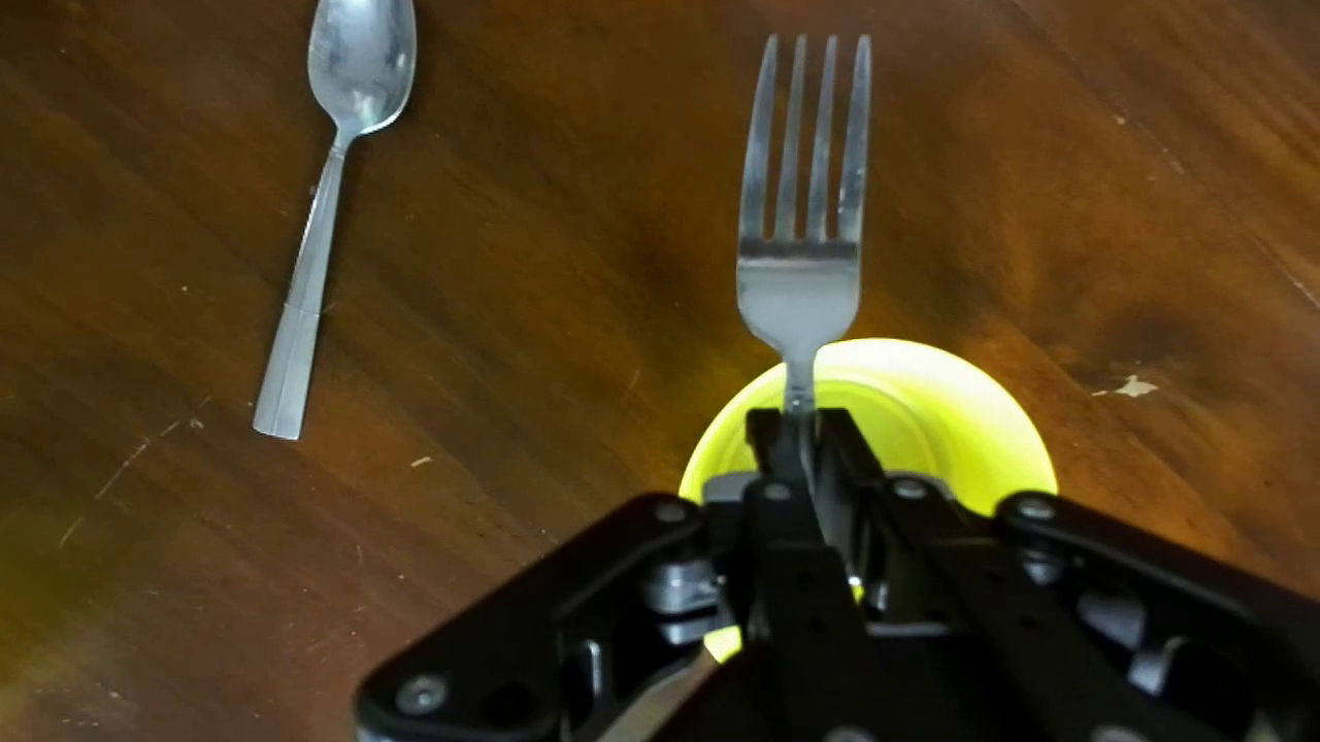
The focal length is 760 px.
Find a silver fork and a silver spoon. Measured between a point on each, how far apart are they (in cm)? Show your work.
Silver fork: pixel (798, 290), depth ≈ 16.9 cm
Silver spoon: pixel (324, 223), depth ≈ 25.1 cm
Gap across the image ≈ 14.7 cm
Depth gap = 25.1 - 16.9 = 8.2 cm
Distance = sqrt(gap across the image^2 + depth gap^2) = sqrt(14.7^2 + 8.2^2) = 16.8 cm
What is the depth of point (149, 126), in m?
0.248
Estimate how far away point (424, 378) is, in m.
0.262
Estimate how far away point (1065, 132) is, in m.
0.268
